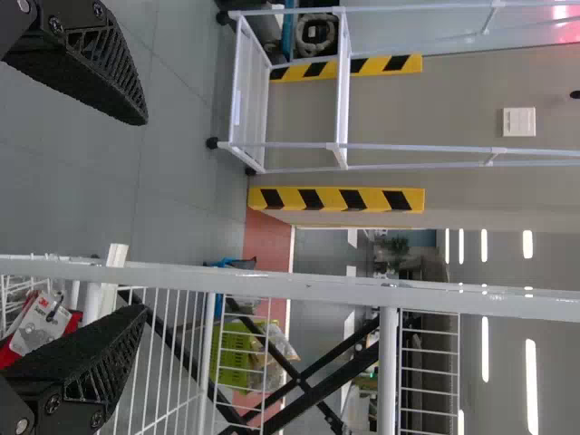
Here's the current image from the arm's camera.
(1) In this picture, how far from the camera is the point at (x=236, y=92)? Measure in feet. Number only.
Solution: 4.3
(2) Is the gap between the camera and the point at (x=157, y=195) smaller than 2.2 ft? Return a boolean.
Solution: false
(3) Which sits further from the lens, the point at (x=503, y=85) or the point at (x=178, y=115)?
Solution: point at (x=503, y=85)
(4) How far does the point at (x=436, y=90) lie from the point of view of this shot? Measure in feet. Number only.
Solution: 4.9
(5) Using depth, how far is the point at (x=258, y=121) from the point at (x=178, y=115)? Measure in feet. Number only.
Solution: 1.5
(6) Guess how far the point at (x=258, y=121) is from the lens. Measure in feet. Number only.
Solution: 5.1
